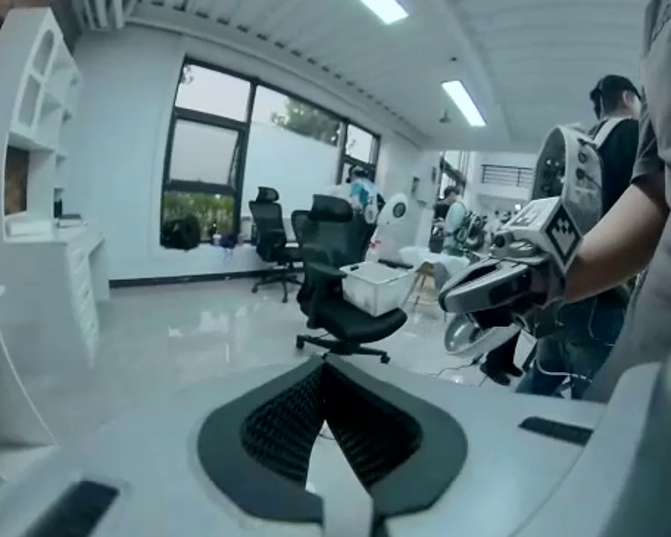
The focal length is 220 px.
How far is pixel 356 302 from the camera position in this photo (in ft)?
4.508

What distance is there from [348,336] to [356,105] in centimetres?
346.3

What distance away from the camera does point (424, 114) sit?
325.4cm

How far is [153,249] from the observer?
73.71 inches

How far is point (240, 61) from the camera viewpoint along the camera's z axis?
1.862 metres

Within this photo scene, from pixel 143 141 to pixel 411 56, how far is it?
3043 mm

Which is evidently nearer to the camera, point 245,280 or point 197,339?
point 197,339

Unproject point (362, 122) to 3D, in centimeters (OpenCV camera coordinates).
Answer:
(53.7, -261.6, 354.2)

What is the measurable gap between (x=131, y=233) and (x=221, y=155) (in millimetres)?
1393

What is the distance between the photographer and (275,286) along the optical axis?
263.2 centimetres

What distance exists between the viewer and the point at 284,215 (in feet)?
10.156

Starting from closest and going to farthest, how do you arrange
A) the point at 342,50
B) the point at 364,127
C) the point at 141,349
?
the point at 141,349 → the point at 342,50 → the point at 364,127

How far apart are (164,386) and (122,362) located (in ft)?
1.133

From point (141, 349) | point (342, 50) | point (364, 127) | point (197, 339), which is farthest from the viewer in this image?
point (364, 127)

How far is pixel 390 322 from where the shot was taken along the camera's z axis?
127.3cm

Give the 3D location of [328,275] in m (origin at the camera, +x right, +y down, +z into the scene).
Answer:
(-0.031, 0.036, 1.055)

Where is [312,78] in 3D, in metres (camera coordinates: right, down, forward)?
(-0.255, -2.494, 2.328)

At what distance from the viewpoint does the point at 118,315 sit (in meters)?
1.318

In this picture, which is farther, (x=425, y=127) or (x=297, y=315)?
(x=425, y=127)

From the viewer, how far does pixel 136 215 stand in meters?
1.654

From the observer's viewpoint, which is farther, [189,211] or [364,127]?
[364,127]

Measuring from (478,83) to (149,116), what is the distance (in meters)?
3.795

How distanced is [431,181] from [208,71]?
4.617 metres
